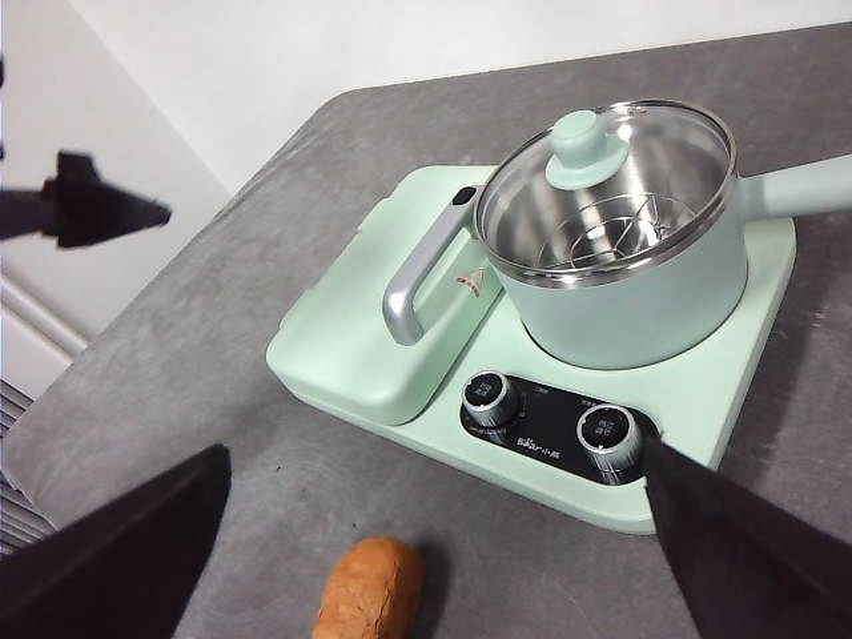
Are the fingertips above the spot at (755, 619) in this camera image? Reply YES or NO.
YES.

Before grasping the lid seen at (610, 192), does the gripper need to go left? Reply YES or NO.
NO

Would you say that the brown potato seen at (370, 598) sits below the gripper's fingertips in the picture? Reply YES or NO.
YES.

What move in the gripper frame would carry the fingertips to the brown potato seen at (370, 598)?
41 mm to the left, 219 mm down, 175 mm forward.

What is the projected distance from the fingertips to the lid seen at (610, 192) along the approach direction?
Approximately 263 mm.

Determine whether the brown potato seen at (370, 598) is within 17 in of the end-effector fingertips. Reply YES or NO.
YES

